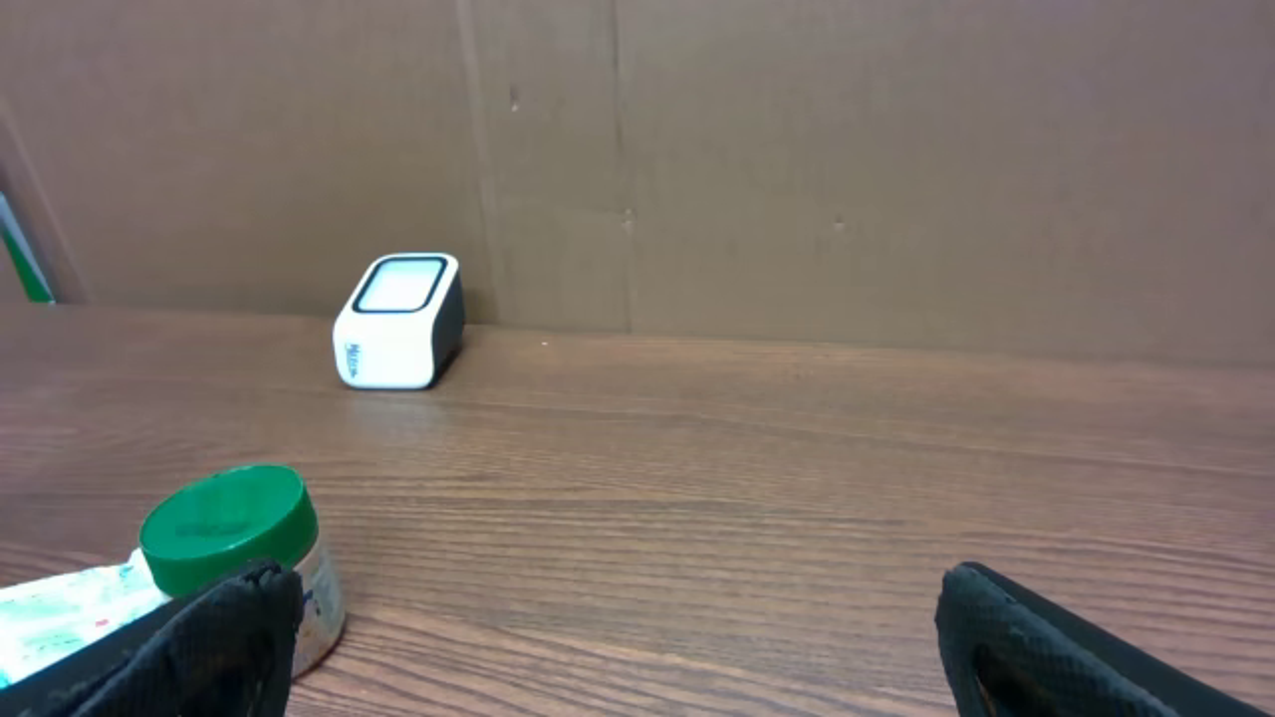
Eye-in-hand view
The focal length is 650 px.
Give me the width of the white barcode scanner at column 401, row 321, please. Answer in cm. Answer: approximately 10.9 cm
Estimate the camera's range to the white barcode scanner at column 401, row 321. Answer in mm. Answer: approximately 549 mm
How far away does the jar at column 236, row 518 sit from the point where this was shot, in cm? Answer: approximately 27.8 cm
